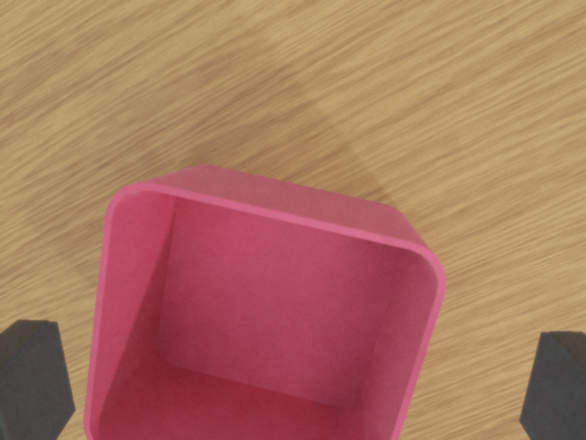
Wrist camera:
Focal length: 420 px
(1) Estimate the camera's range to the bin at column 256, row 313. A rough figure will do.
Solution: Approximately 168 mm.
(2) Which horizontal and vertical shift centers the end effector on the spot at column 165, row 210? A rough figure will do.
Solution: 48 mm to the left, 13 mm up.
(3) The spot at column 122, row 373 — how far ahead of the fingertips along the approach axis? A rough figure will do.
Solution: Approximately 45 mm.
